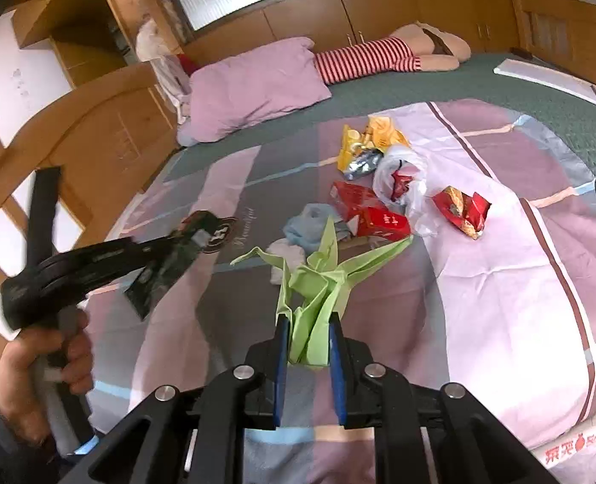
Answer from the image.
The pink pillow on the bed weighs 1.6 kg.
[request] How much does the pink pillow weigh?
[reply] The pink pillow weighs 1.6 kg.
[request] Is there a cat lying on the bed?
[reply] No, there isn't.
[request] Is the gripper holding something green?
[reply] Yes, a light green, folded-looking piece of material is held between its jaws.
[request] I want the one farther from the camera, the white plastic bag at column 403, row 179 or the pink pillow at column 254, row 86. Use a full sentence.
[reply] Of the two, the white plastic bag at column 403, row 179 and the pink pillow at column 254, row 86, the farther is the pink pillow.
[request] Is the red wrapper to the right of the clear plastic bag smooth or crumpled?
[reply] Crumpled
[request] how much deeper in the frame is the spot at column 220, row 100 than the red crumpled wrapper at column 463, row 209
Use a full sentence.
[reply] With the red crumpled wrapper at column 463, row 209 set to zero depth, the spot at column 220, row 100 sits at 571 millimeters.
